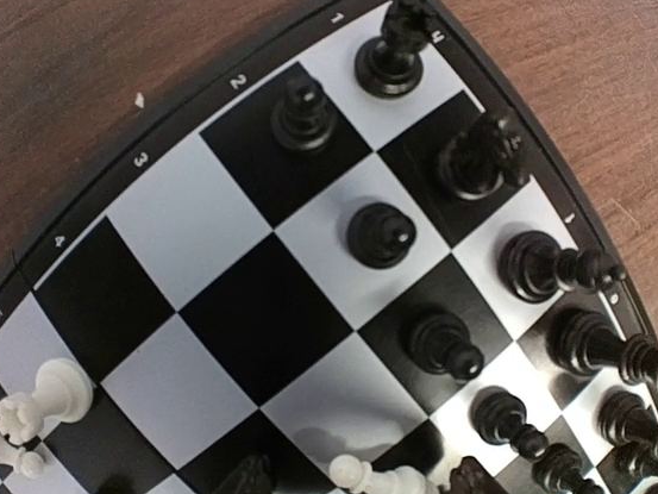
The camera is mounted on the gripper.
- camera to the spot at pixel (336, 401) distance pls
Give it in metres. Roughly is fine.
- 0.10 metres
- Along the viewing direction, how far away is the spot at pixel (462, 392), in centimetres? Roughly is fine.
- 10 centimetres
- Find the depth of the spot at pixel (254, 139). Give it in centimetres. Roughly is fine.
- 10 centimetres
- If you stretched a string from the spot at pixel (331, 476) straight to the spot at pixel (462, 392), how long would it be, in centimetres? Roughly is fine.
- 4 centimetres
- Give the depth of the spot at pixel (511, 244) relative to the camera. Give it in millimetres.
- 96 millimetres
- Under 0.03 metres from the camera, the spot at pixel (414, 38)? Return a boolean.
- False
